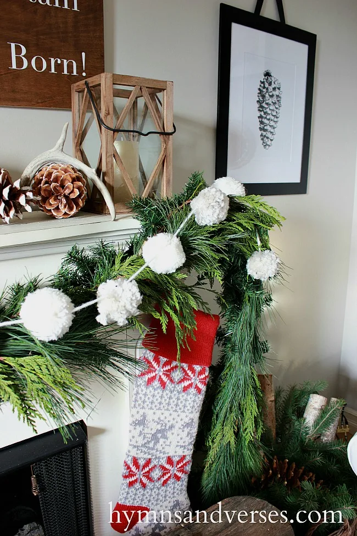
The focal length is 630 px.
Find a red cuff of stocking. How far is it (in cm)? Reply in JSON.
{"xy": [194, 346], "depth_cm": 151.8}
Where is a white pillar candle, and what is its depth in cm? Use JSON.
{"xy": [130, 167], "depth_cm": 149.6}
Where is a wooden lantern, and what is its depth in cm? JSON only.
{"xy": [127, 145], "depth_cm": 148.0}
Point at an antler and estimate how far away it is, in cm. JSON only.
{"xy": [69, 160], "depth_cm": 136.3}
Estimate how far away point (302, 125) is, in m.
2.267
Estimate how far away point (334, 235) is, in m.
2.561
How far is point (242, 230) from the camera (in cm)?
147.2
